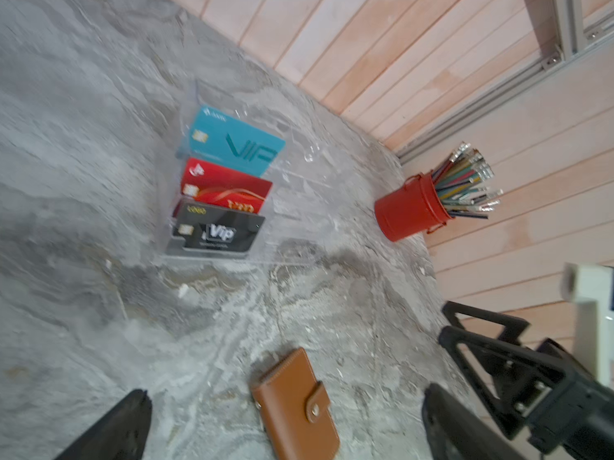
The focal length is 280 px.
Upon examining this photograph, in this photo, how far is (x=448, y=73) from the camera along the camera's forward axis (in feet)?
2.137

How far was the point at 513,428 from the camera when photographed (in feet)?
0.705

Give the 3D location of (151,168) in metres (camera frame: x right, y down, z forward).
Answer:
(-0.153, -0.056, 0.262)

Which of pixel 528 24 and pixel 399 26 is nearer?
pixel 399 26

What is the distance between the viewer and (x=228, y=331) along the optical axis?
0.258 metres

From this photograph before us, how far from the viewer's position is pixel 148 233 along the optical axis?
237 mm

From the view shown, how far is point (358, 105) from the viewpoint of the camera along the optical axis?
670 millimetres

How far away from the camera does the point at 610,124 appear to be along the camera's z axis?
599 millimetres

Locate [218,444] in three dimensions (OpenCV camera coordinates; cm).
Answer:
(-7.3, 16.5, 21.5)

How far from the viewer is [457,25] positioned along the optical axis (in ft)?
1.836

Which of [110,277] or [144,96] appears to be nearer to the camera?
[110,277]

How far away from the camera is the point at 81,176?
0.705 feet

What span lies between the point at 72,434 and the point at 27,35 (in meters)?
0.299

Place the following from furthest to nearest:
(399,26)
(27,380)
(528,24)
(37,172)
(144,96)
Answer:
(528,24) > (399,26) > (144,96) > (37,172) > (27,380)

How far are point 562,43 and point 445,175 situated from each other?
1.206 feet

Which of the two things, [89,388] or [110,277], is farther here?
[110,277]

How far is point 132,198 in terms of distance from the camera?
0.238 metres

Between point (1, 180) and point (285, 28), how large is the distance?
0.455m

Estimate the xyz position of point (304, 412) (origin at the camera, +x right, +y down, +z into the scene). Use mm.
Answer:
(-3, 166, 263)

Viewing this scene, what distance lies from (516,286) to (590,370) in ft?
1.586

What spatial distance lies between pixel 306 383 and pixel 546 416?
188 mm

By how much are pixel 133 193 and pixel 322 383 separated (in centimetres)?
26.1

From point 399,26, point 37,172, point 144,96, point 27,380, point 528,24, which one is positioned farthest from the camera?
point 528,24
